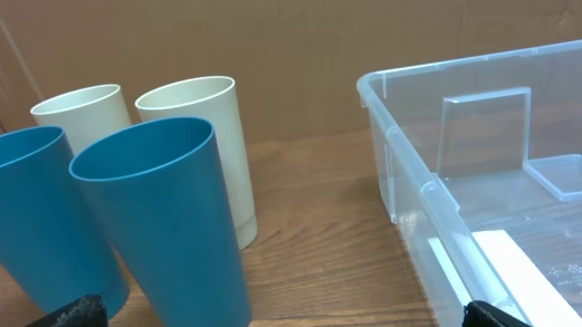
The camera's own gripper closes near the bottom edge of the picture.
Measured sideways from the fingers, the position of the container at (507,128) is 24.4 centimetres to the right.
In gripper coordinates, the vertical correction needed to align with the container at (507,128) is 4.7 centimetres down.
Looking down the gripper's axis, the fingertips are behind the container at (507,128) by 31.5 centimetres.
